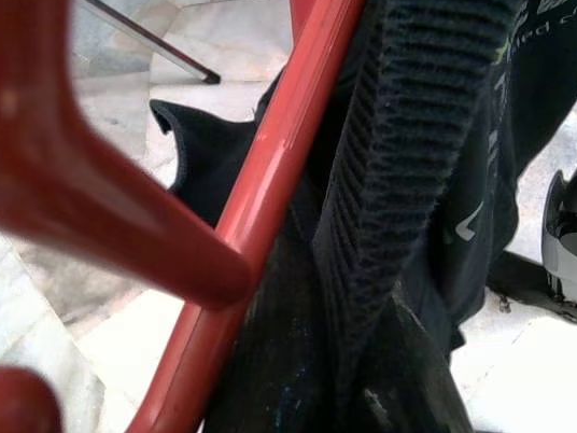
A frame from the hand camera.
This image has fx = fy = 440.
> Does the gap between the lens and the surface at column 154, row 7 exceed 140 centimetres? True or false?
false
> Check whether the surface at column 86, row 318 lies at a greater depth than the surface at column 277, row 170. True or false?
true
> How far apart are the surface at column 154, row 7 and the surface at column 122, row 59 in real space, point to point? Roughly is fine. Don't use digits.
sixteen centimetres
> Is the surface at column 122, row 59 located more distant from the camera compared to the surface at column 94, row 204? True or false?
true
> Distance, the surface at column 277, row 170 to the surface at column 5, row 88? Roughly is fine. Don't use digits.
four centimetres
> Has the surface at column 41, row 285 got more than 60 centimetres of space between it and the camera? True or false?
true
